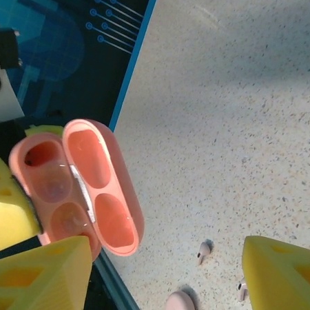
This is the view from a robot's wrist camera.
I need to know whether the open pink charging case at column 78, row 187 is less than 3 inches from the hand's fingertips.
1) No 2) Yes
2)

